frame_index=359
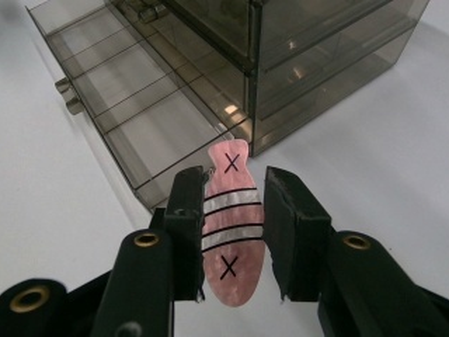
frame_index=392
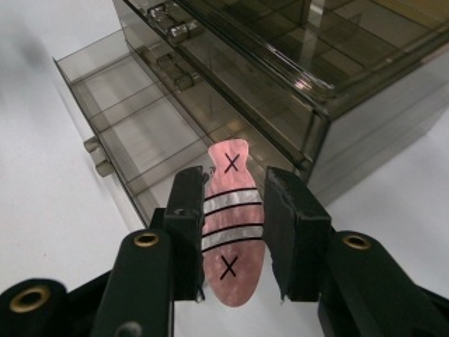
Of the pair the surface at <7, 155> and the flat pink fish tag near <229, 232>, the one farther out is the surface at <7, 155>.
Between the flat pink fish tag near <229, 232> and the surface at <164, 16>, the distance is 15.0 cm.
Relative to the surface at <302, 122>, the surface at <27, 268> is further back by 6.5 cm.
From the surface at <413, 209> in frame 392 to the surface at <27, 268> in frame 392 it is 24.9 cm.
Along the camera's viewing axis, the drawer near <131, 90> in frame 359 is 23.4 cm out.
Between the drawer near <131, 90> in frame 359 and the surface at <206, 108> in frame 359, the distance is 6.5 cm.
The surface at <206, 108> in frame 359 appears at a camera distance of 21.8 cm.
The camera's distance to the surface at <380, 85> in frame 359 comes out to 22.3 cm.
